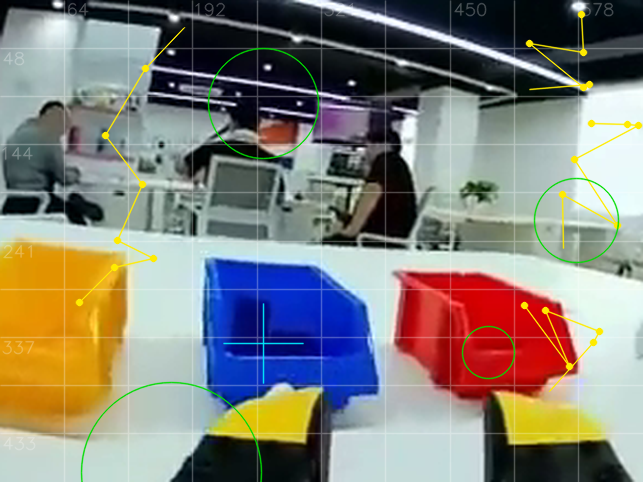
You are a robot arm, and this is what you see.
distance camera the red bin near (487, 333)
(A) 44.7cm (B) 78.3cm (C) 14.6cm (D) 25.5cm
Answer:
(A)
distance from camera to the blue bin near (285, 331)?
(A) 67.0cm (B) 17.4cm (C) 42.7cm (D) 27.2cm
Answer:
(C)
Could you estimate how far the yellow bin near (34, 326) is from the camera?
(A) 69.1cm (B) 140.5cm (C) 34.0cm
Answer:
(C)
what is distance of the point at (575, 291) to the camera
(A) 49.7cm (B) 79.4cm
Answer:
(B)
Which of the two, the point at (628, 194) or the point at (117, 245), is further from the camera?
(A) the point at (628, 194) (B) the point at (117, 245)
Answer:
(A)
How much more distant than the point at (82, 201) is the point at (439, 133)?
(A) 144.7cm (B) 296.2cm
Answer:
(B)
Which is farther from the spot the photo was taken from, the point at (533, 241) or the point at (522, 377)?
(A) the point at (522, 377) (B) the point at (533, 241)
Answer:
(B)
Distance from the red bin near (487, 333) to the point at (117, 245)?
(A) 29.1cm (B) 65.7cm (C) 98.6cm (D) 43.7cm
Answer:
(B)
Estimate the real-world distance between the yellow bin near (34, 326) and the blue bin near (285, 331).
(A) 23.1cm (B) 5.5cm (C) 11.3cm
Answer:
(A)
